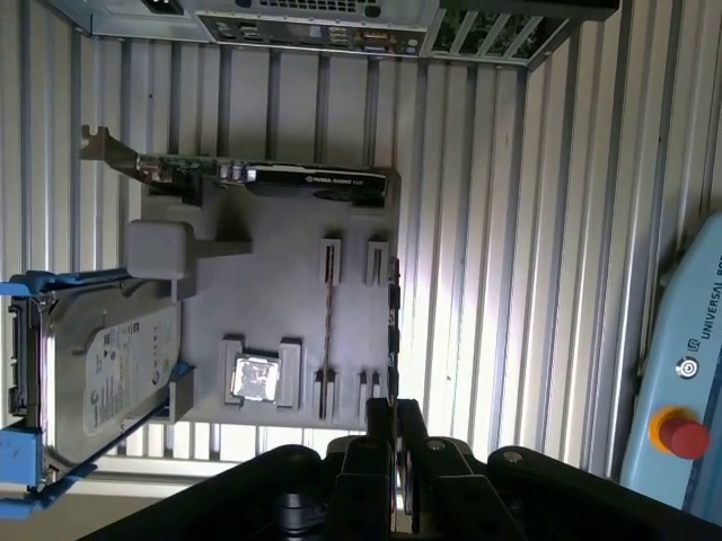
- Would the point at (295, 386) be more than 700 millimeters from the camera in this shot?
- No
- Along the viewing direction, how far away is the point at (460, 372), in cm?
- 37.4 centimeters
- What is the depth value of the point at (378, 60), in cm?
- 34.8 centimeters
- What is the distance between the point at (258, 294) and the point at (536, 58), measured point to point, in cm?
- 27.7 centimeters
